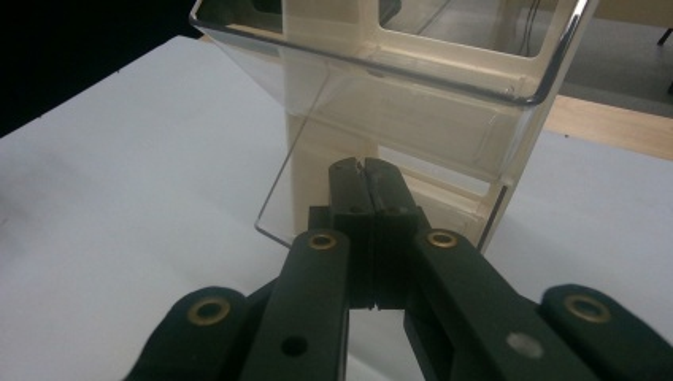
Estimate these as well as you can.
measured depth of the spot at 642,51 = 164 centimetres
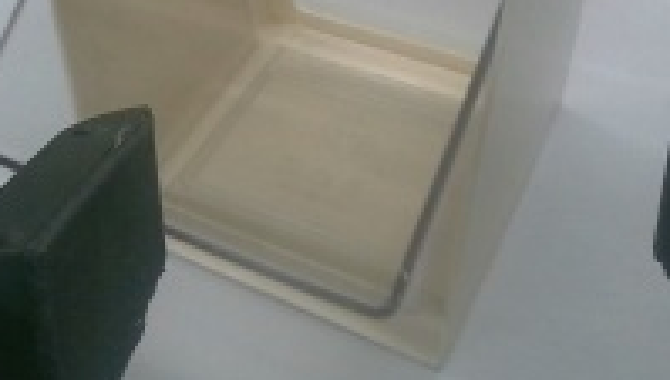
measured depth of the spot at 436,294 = 24 centimetres
